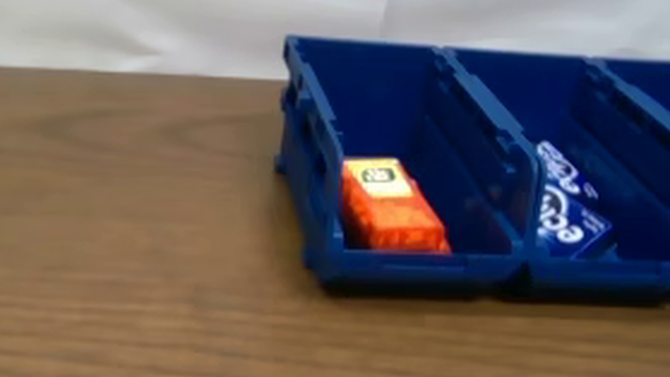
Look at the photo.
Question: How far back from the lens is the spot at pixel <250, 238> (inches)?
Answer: 17.1 inches

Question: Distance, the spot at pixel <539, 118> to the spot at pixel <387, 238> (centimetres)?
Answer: 19.6 centimetres

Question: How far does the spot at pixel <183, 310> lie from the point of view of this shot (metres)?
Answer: 0.371 metres

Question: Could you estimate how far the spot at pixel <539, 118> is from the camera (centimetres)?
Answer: 54.2 centimetres

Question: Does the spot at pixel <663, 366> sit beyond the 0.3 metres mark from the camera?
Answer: yes

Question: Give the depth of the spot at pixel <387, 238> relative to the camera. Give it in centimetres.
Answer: 39.1 centimetres

